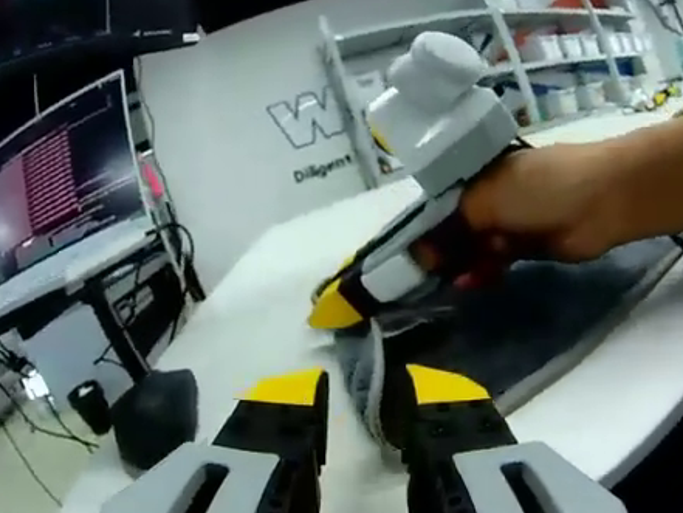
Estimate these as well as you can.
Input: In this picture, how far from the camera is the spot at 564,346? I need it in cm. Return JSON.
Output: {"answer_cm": 12.9}
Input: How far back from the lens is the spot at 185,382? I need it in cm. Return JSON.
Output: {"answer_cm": 20.5}
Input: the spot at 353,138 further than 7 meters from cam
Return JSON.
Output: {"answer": false}
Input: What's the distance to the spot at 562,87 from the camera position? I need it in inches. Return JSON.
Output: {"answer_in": 110.1}
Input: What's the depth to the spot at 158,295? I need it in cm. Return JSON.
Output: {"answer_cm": 214.8}
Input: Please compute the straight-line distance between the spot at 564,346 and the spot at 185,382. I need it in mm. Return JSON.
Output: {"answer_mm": 235}
